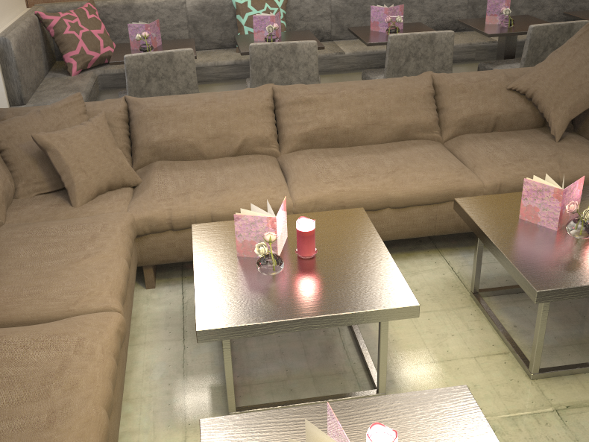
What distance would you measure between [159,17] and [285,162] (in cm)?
221

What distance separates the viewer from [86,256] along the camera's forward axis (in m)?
2.28

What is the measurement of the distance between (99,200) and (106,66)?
2079 mm

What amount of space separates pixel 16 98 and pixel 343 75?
2.25 metres

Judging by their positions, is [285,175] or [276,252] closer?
[276,252]

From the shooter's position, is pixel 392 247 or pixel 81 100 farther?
pixel 392 247

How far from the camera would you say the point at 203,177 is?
9.50 feet

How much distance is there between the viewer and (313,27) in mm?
4849

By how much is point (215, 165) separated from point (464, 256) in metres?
1.20

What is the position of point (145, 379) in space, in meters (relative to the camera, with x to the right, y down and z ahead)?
(-0.52, 0.55, 2.31)

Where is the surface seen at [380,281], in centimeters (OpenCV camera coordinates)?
(27, 19, 207)

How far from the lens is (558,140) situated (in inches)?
121

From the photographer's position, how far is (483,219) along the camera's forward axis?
2419mm

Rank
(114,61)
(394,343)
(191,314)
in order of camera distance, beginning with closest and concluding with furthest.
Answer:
1. (394,343)
2. (191,314)
3. (114,61)

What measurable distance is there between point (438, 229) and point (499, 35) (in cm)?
179

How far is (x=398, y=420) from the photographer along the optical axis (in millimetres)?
1555

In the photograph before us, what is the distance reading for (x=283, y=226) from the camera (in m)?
2.27

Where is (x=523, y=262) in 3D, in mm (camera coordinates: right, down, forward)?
(735, 133, 2147)

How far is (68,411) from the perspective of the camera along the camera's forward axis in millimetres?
1627

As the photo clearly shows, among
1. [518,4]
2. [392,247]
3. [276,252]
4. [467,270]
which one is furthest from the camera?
[518,4]

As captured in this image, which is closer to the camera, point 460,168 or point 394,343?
point 394,343

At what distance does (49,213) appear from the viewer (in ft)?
8.57

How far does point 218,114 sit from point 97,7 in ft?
6.92
